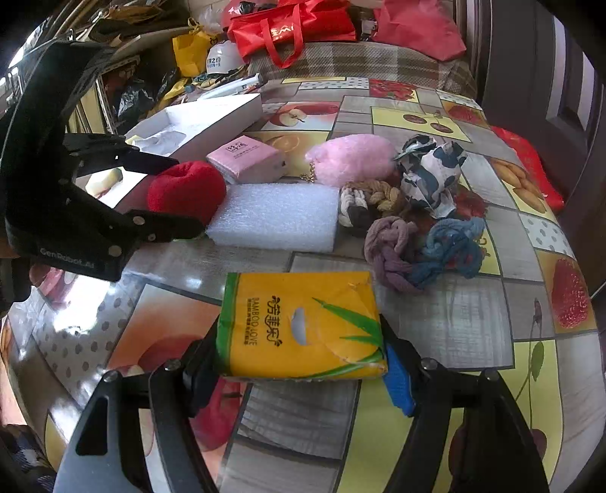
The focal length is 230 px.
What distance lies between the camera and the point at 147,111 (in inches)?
30.15

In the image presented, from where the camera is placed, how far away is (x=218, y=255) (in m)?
0.161

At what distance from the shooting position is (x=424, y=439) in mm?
41

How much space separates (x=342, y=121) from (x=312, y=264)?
0.252 meters

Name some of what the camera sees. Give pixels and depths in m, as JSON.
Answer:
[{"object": "apple", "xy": [189, 189], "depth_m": 0.149}, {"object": "yellow tissue pack", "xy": [299, 325], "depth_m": 0.094}]

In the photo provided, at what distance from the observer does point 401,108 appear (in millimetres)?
332

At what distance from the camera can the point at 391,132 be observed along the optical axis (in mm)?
266

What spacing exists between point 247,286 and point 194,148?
7.81 inches

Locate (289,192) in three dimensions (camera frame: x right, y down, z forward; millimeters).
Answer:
(-8, -47, 166)

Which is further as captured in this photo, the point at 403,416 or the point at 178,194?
the point at 178,194

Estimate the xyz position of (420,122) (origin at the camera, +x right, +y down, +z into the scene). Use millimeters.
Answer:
(190, -213, 292)

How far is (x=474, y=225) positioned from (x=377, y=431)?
11.8cm

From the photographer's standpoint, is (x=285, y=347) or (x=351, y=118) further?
(x=351, y=118)

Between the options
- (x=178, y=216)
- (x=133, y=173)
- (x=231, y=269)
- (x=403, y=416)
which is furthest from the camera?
(x=133, y=173)

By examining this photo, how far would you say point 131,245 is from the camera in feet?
0.324

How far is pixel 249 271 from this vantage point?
151 mm

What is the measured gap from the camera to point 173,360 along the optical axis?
2.94 inches

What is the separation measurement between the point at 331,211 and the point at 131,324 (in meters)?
0.162
